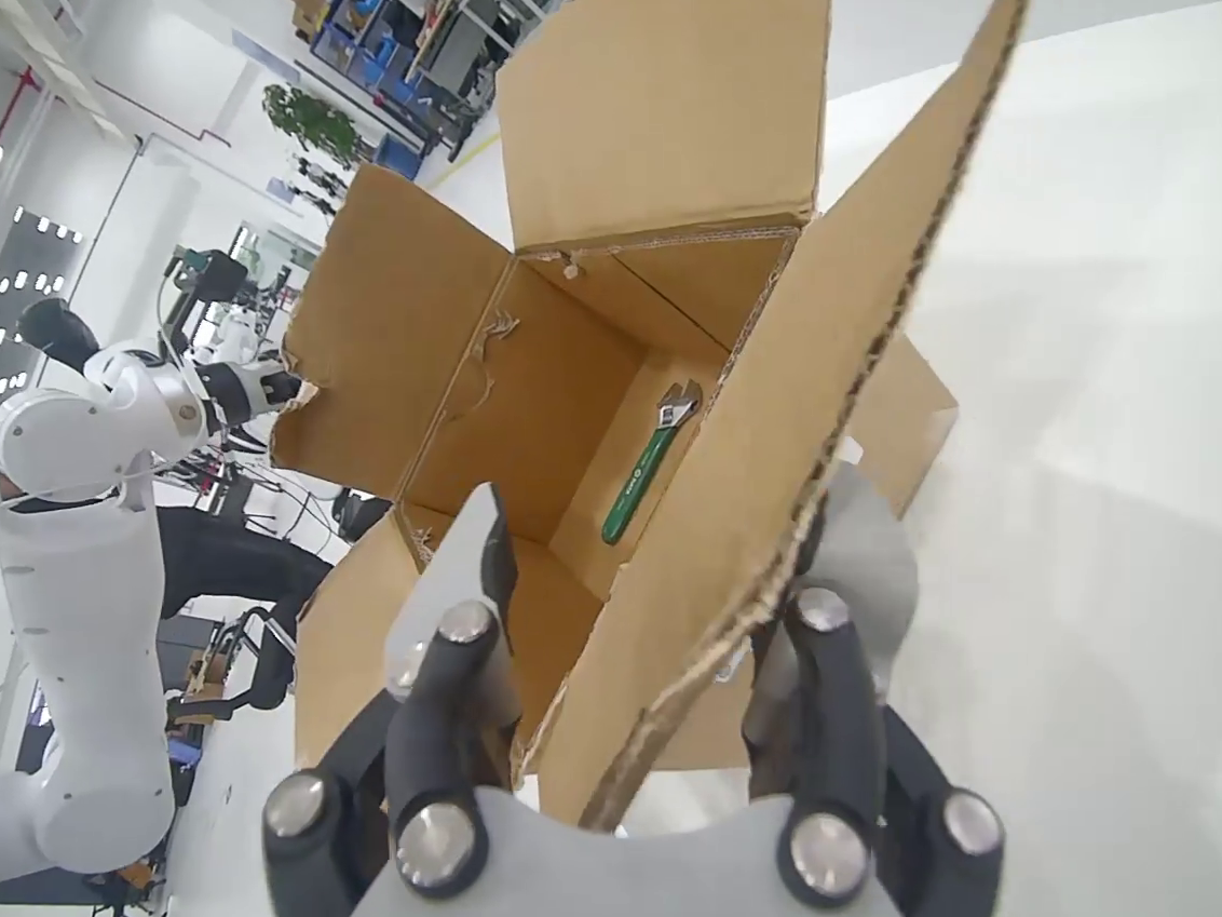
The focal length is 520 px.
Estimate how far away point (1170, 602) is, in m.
0.190
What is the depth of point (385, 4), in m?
4.359
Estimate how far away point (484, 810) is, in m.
0.062
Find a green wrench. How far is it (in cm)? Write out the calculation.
Location: (650, 464)
Opposite edges: (600, 538), (692, 382)
Size in pixels = sqrt((692 - 600)**2 + (538 - 382)**2) = 181 px
Actual size ~ 15.1 cm
Distance = focal length * actual size / size in pixels = 520 * 15.1 / 181 = 43.4 cm
